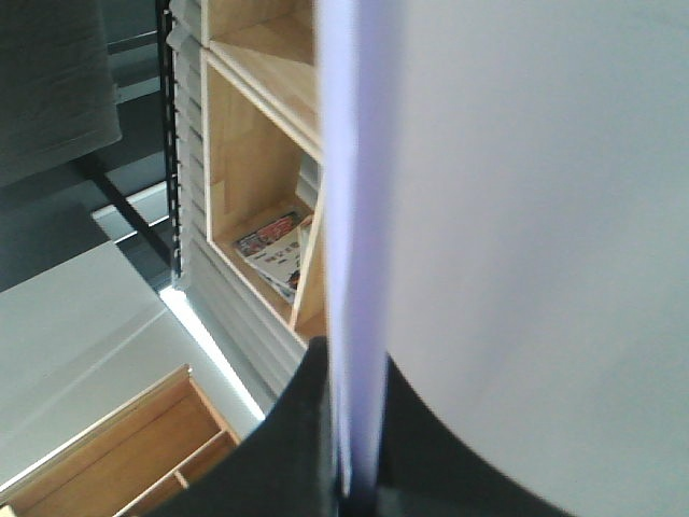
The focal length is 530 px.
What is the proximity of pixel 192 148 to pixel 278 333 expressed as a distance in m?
0.568

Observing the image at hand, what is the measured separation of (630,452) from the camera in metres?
0.490

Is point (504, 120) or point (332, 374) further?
point (504, 120)

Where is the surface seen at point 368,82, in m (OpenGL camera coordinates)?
(0.006, 0.036, -0.122)

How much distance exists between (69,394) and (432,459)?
244.8cm

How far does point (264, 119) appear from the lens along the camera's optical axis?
1.286 m

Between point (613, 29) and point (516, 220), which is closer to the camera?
point (613, 29)

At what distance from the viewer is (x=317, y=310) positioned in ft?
4.246

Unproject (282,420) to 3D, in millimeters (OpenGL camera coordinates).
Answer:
(-9, -28, -85)

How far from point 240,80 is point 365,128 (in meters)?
0.985

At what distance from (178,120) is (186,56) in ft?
0.733

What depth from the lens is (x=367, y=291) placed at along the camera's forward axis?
0.252 ft

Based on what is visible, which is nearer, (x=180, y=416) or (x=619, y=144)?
(x=619, y=144)

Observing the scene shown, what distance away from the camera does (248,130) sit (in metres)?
1.279

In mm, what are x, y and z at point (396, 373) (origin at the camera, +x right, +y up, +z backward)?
(10, -25, -100)

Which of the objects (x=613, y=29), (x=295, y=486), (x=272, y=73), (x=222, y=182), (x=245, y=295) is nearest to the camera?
(x=295, y=486)

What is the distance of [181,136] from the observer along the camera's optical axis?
1448 mm

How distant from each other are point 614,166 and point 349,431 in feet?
1.263

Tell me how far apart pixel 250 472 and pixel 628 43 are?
406 mm

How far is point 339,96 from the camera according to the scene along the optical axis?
0.284 feet

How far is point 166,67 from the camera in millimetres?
1333

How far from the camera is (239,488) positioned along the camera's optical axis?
0.063m

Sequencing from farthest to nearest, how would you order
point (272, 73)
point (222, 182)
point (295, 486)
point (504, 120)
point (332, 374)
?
1. point (222, 182)
2. point (272, 73)
3. point (504, 120)
4. point (332, 374)
5. point (295, 486)
